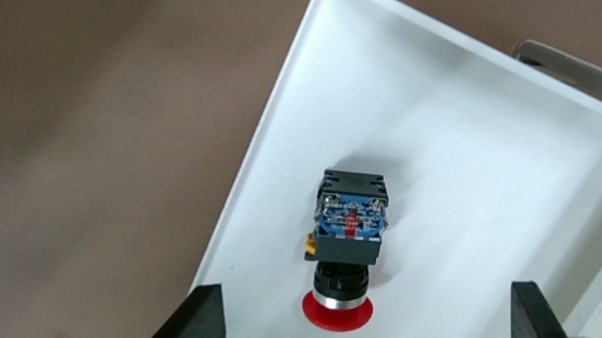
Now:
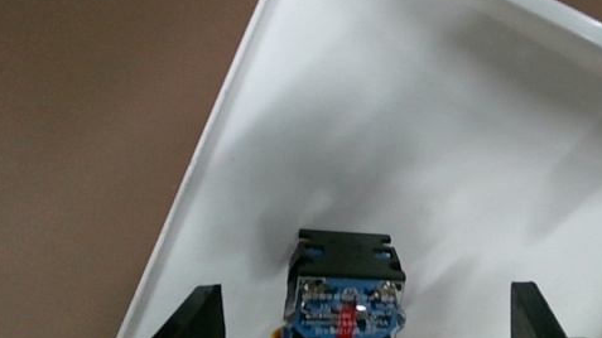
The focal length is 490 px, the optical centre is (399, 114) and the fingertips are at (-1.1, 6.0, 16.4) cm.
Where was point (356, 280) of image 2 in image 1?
[357, 196]
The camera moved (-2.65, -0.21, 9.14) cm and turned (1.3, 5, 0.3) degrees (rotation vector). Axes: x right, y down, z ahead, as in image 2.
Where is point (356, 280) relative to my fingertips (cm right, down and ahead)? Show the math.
Same point in image 1: (357, 196)
Lens distortion: small
Corrected for the turn = (357, 196) rotated by (-1.3, -5, -0.3) degrees = (314, 209)
Disparity in y = 209 − 280 = -71 px
Pixels from centre = 209 − 114 = 95 px
Depth = (focal length × move down − pixels from centre × move ahead) / disparity = (490 × (-0.21) − 95 × 9.14) / (-71) = (-102.9 − 868.3) / (-71) = -971.2 / (-71) = 13.7 cm
Right of the camera = (x − centre x) × depth / focal length = (356 − 399) × 13.7 / 490 = -1.2 cm
Down from the camera = (y − centre y) × depth / focal length = (280 − 114) × 13.7 / 490 = 4.6 cm
From the fingertips = (right, down, depth) − fingertips = (-1.2, 4.6, 13.7) − (-1.1, 6.0, 16.4) = (-0.1, -1.4, -2.7) cm
Between the fingers? maybe
